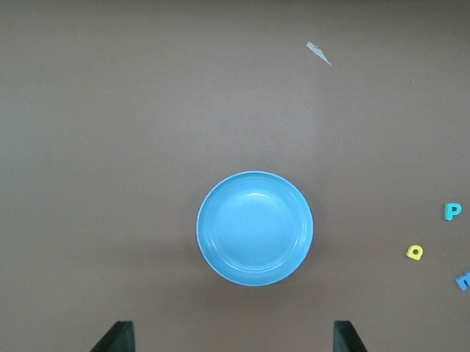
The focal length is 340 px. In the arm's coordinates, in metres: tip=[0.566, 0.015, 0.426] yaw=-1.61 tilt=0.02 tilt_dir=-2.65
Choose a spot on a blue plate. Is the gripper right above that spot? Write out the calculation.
Blue plate: pixel (254, 218)
Going straight down, the gripper lands at: (247, 210)
Gap right in the image ~ 0.012 m
Gap up in the image ~ -0.016 m
Image right, in the arm's axes = (cos(yaw), sin(yaw)) = (cos(-1.61), sin(-1.61)) = (-0.039, -0.999)
Image up, in the arm's axes = (-sin(yaw), cos(yaw)) = (0.999, -0.039)
Move = gap right * image right + gap up * image up = 0.012 * (-0.039, -0.999) + (-0.016) * (0.999, -0.039) = (-0.016, -0.011) m
New position = tip + move = (0.566, 0.015) + (-0.016, -0.011) = (0.550, 0.004) m
Distance to move = sqrt((-0.016)**2 + (-0.011)**2) = 0.019 m
Lined up (within 0.02 m)? 0.019 < 0.02, so yes
